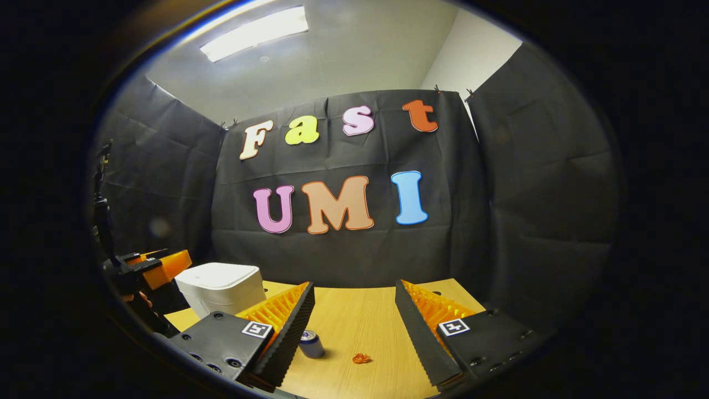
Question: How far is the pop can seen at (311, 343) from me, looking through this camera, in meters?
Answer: approx. 0.297 m

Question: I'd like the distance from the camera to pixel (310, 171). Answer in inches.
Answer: approx. 38.4 in

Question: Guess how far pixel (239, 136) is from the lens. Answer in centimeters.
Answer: approx. 116.6 cm

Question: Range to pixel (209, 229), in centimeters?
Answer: approx. 106.5 cm

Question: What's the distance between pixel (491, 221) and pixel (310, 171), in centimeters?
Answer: approx. 103.8 cm

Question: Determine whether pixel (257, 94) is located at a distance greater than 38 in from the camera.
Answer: yes

